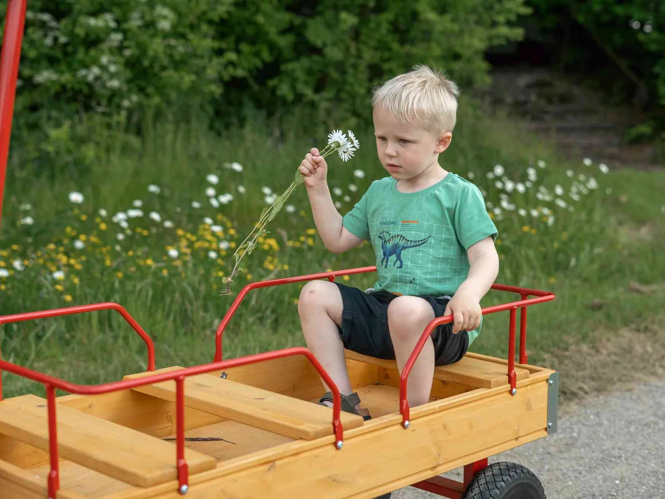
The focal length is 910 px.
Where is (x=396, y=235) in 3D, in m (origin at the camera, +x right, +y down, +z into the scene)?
(0.23, -0.05, 3.26)

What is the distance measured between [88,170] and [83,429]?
506 centimetres

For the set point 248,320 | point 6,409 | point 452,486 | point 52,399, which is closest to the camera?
point 52,399

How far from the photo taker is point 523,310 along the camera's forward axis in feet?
10.2

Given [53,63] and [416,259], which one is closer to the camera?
[416,259]

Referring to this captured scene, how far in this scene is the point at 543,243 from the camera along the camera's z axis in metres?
7.27

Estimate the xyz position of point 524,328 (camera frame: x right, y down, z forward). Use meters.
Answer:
(0.66, 0.27, 3.13)

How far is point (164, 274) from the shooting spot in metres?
5.37

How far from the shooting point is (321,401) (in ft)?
10.3

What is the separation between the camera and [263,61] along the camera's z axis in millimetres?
9562

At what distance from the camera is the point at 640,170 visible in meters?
11.2

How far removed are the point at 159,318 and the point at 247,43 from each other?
4589mm

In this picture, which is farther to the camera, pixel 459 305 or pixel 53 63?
pixel 53 63

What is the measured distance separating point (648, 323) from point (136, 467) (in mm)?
4688

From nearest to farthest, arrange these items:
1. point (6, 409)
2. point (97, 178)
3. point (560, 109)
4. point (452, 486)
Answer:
point (6, 409) → point (452, 486) → point (97, 178) → point (560, 109)

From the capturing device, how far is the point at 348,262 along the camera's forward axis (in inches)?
254

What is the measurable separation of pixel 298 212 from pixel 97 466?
4593 millimetres

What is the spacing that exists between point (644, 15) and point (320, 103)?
579 centimetres

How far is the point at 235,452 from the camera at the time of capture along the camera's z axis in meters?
3.03

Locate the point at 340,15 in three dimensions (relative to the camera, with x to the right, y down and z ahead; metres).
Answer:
(0.07, -2.21, 8.67)

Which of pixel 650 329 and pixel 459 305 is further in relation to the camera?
pixel 650 329

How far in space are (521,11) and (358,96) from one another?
2.01 m

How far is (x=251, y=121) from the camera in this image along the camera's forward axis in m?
8.67
